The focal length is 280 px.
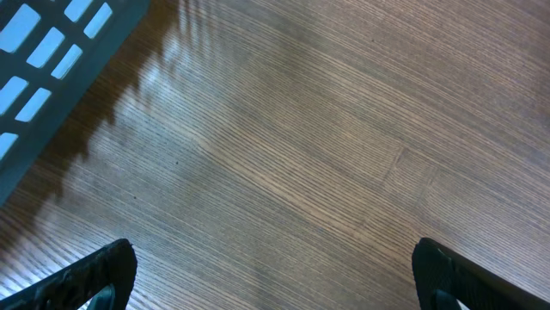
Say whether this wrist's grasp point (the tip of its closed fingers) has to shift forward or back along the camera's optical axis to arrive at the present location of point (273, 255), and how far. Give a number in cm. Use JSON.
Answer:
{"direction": "forward", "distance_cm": 14.1}

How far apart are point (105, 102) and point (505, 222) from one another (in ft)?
1.235

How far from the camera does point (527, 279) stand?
0.246 m

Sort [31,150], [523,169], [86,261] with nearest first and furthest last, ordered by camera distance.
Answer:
[86,261]
[31,150]
[523,169]

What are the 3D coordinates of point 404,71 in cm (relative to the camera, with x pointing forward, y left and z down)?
(26.6, -12.3, -8.1)

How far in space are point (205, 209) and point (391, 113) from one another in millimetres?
189

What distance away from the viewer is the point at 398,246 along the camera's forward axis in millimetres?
243

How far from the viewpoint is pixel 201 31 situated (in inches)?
10.20

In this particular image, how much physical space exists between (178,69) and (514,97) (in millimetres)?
322

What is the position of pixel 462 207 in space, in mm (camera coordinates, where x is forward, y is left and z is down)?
(251, -170, 47)

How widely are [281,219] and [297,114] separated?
0.094m

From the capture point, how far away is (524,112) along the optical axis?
267mm

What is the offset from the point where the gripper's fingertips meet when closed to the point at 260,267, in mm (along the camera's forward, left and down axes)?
(139, 12, 60)

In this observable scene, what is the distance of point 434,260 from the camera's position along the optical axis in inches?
3.29

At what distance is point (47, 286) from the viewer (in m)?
0.063

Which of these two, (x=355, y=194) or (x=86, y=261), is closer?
(x=86, y=261)

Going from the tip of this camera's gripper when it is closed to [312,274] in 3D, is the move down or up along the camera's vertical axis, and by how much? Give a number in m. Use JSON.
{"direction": "down", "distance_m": 0.067}

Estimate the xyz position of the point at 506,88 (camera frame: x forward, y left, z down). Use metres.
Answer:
(0.270, -0.226, -0.066)

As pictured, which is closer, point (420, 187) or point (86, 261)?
point (86, 261)

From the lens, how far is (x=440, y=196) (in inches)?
9.90

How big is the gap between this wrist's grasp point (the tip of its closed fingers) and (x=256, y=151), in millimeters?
157

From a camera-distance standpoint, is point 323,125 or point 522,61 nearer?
point 323,125

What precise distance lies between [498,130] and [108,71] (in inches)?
14.44

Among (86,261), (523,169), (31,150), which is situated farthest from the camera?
(523,169)

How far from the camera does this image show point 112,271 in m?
0.082

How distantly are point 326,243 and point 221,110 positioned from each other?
14.9cm

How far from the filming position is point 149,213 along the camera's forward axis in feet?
0.770
